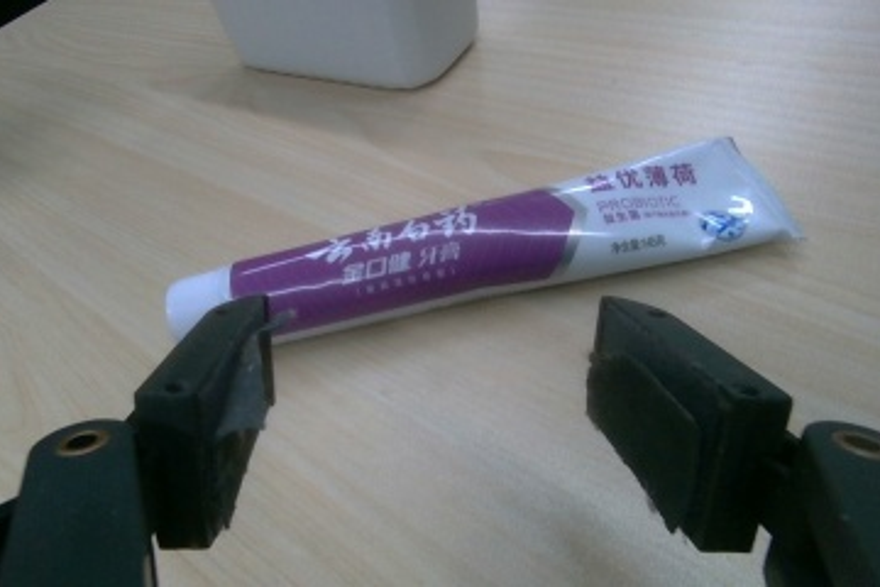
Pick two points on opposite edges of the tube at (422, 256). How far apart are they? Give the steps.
True span ~ 19.6 cm
Edges: (167, 309), (768, 185)
Span in the image = sqrt((768 - 167)**2 + (309 - 185)**2) = 614 px
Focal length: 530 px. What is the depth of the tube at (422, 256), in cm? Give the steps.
Distance from the camera = focal length * true span / span in the image = 530 * 19.6 / 614 = 16.9 cm
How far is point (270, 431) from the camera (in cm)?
16.9
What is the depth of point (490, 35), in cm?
28.7
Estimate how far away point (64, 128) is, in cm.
33.6
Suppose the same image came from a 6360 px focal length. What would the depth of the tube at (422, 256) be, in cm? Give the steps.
Distance from the camera = focal length * true span / span in the image = 6360 * 19.6 / 614 = 203.0 cm
